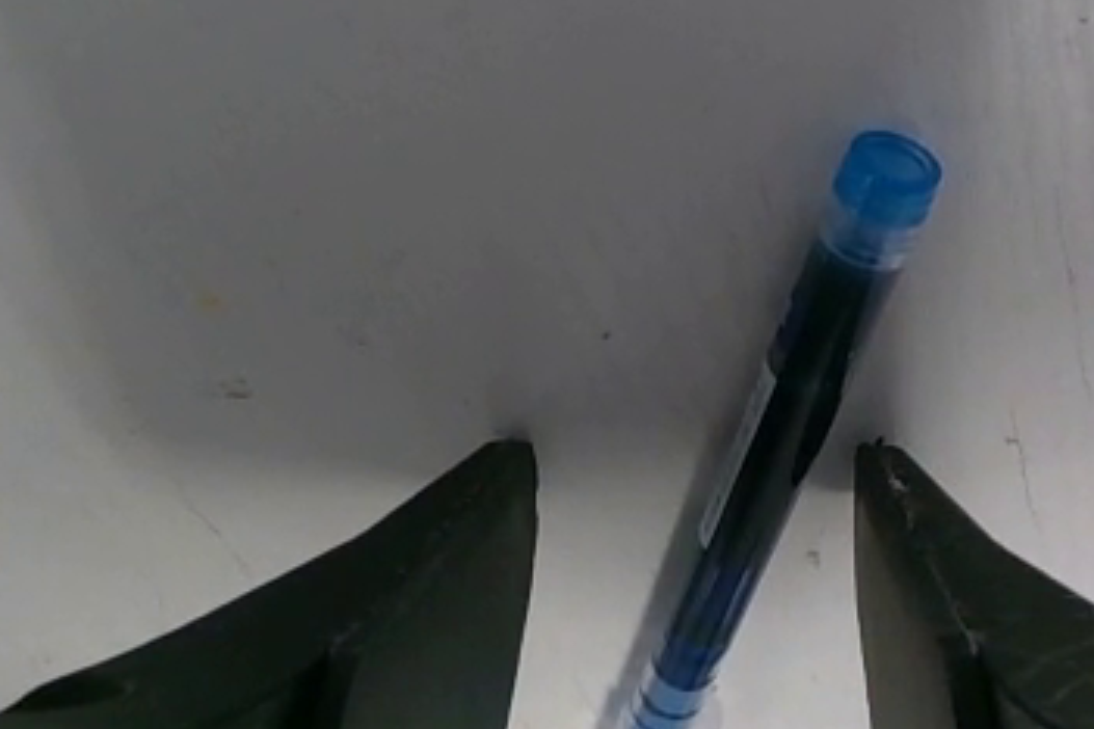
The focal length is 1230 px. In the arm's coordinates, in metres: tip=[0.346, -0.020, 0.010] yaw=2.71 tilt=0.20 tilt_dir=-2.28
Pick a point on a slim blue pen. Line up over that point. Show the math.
Slim blue pen: at (790, 412)
Where the gripper would land: (690, 464)
Gap right in the picture ≈ 0.011 m
Gap up in the picture ≈ 0.012 m
Picture right, in the arm's axes = (cos(yaw), sin(yaw)) = (cos(2.71), sin(2.71)) = (-0.908, 0.418)
Picture up, in the arm's axes = (-sin(yaw), cos(yaw)) = (-0.418, -0.908)
Move = gap right × picture right + gap up × picture up = 0.011 × (-0.908, 0.418) + 0.012 × (-0.418, -0.908) = (-0.015, -0.006) m
Goal = tip + move = (0.346, -0.020) + (-0.015, -0.006) = (0.331, -0.026) m
Distance to move = √((-0.015)² + (-0.006)²) = 0.016 m
Lined up before the move (within 0.02 m)? 0.016 < 0.02, so yes
